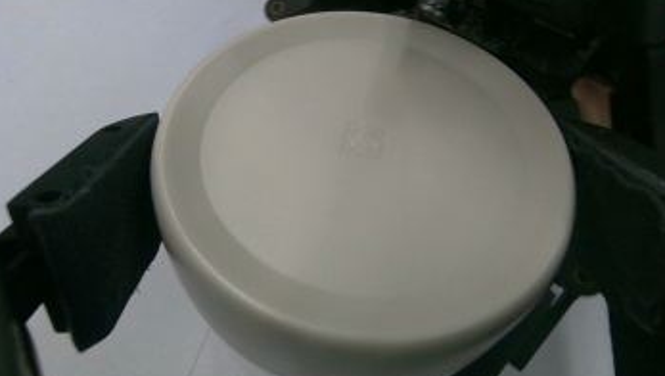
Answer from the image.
Looking through the camera, the surface at <96, 89> is about 29 cm away.
Looking through the camera, the surface at <664, 225> is about 7 cm away.
Looking through the camera, the surface at <133, 121> is about 9 cm away.
Looking through the camera, the surface at <324, 2> is about 15 cm away.
Looking through the camera, the surface at <305, 171> is about 8 cm away.
